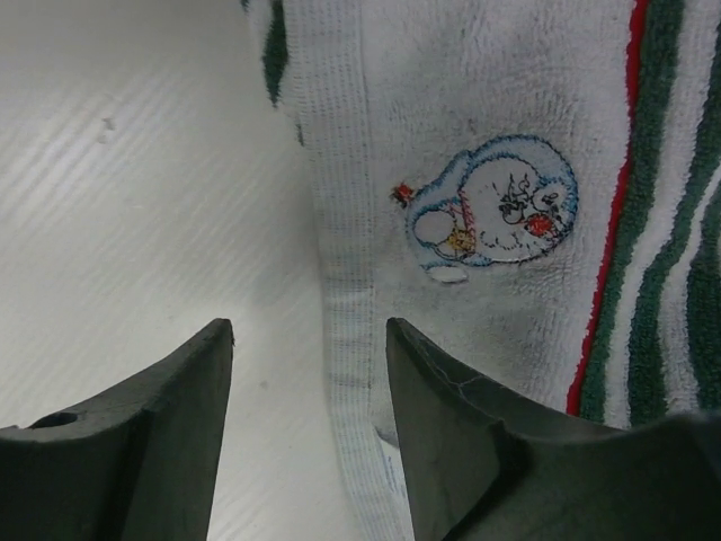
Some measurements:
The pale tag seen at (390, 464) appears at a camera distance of 205 millimeters.
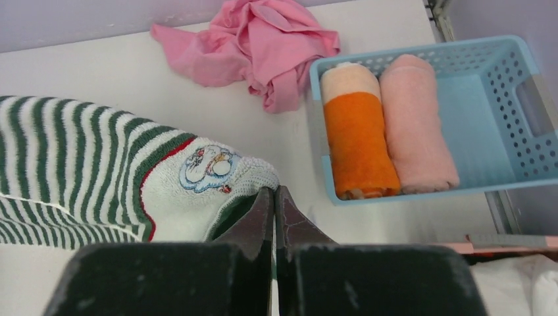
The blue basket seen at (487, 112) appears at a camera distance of 442 millimeters.
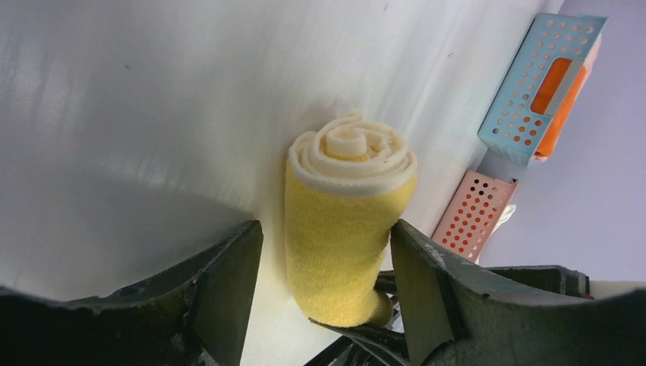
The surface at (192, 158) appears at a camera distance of 106 millimeters.
